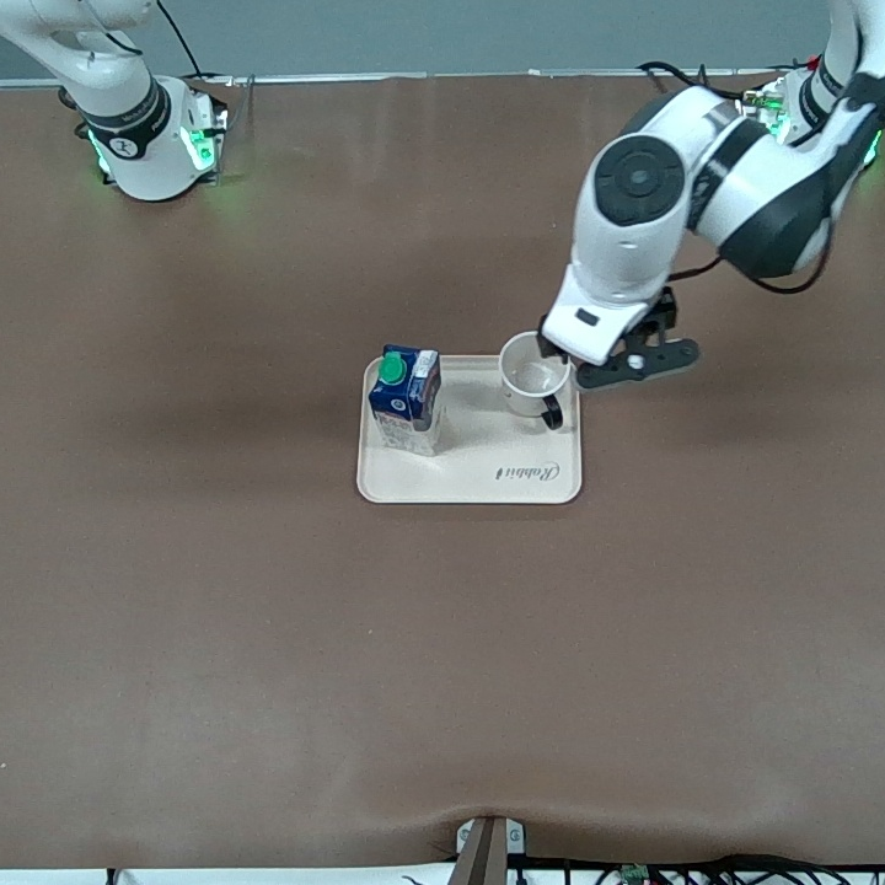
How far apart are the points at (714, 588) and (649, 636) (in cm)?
10.8
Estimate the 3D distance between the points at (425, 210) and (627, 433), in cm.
46.9
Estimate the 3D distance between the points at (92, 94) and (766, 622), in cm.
112.4
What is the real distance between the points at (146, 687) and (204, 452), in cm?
31.8
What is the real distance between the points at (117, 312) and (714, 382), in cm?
88.8
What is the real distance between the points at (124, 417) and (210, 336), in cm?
16.9
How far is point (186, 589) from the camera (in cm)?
106.8
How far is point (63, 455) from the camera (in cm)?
114.1
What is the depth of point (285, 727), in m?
1.006
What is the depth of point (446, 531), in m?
1.090
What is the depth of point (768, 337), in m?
1.177
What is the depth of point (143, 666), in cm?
103.4
